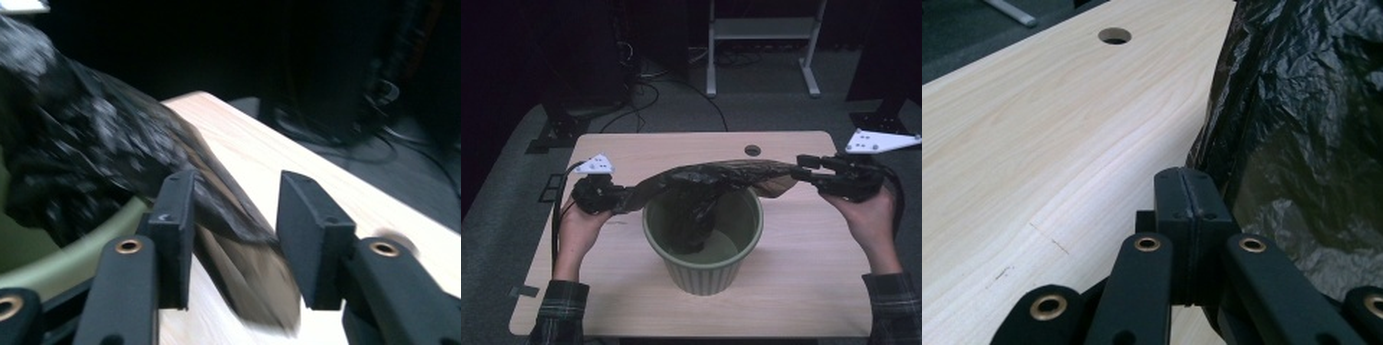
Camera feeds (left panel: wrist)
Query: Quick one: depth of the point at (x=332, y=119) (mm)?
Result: 1722
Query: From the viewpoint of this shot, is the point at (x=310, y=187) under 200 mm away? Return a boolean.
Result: True
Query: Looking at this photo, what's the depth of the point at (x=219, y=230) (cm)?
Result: 14.9
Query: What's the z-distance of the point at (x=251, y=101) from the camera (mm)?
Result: 1874
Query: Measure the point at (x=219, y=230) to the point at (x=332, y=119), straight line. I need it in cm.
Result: 169.3
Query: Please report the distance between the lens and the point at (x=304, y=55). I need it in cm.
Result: 158.9
